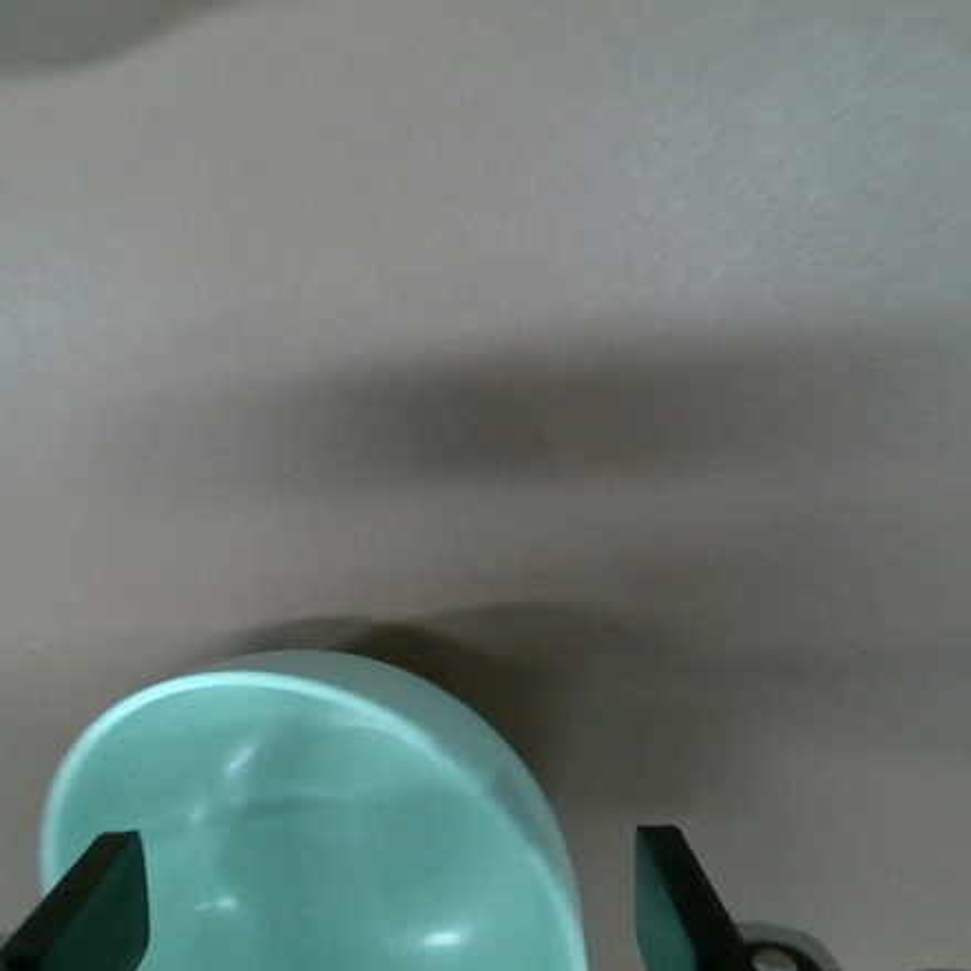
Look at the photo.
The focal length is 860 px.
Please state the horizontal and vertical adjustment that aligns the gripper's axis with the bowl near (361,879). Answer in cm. 1.2 to the left; 4.3 down
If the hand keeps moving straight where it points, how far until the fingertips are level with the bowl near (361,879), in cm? 6.7
